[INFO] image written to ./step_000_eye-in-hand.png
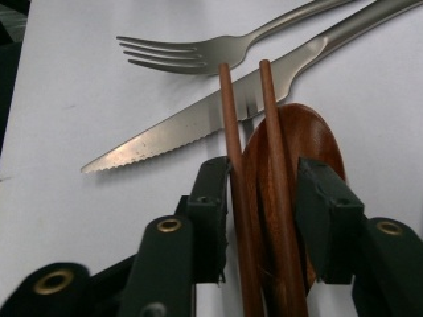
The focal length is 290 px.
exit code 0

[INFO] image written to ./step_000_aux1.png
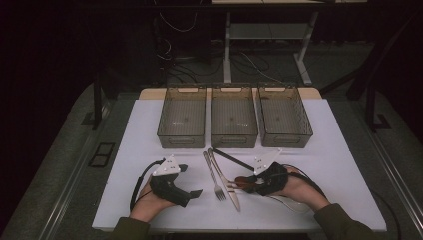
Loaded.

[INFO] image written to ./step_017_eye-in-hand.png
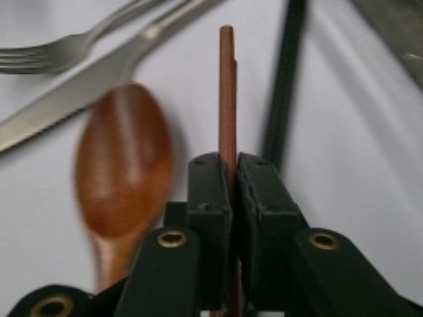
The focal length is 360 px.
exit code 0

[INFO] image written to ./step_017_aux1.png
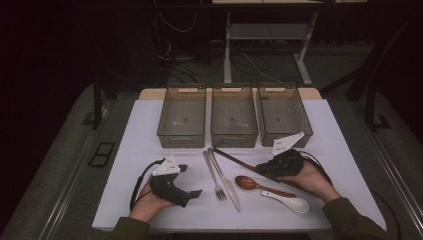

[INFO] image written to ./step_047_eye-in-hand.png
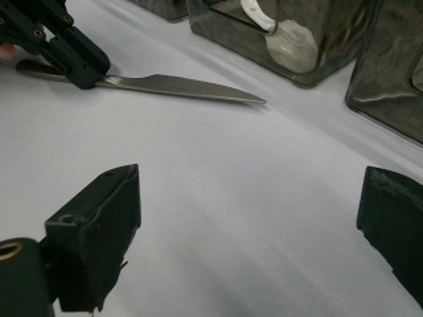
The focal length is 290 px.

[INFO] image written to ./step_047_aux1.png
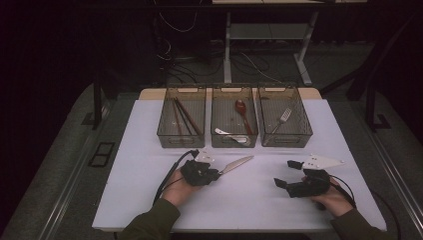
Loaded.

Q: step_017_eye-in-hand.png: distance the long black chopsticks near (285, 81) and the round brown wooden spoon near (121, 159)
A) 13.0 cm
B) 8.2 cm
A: B) 8.2 cm
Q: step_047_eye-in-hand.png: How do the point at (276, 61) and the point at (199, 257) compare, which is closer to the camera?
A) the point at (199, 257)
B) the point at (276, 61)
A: A) the point at (199, 257)
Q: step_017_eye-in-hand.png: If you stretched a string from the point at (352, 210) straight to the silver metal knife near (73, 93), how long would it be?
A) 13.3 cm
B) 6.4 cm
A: A) 13.3 cm
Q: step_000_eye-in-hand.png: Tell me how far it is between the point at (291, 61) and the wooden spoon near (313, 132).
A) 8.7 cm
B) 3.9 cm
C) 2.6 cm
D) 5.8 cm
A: D) 5.8 cm
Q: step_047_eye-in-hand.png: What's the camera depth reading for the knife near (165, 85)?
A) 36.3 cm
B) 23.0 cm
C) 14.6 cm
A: B) 23.0 cm
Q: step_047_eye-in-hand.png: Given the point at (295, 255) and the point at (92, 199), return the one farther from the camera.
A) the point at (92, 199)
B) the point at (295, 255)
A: B) the point at (295, 255)
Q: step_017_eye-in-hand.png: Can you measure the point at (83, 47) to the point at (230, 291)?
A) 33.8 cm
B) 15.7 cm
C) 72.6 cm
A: B) 15.7 cm
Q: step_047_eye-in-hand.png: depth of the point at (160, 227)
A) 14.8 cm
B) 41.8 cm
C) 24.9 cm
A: A) 14.8 cm
